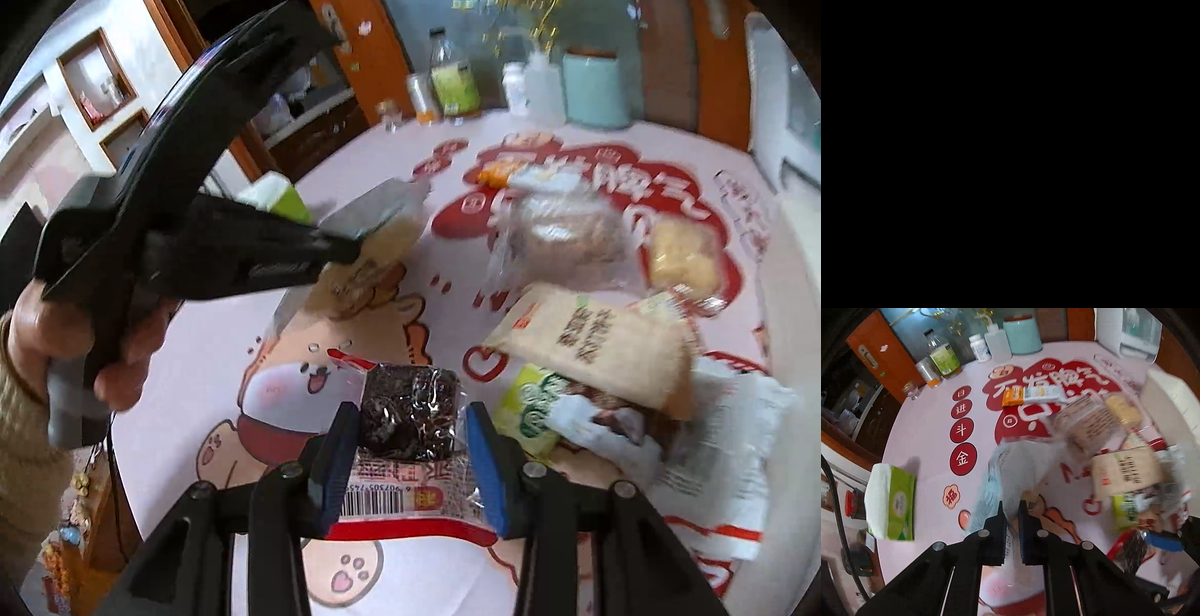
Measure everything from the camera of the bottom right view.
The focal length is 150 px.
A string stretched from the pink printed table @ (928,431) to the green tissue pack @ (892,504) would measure 19.4 centimeters.
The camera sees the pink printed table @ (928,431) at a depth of 30.4 centimeters.
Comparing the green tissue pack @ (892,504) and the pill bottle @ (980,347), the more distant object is the pill bottle.
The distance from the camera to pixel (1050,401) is 24.3 centimeters.
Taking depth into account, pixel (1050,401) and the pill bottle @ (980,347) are 31.2 centimeters apart.
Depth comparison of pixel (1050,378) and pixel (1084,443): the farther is pixel (1050,378).
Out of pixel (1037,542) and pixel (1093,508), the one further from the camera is pixel (1093,508).
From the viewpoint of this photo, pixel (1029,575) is 15.5 centimeters away.
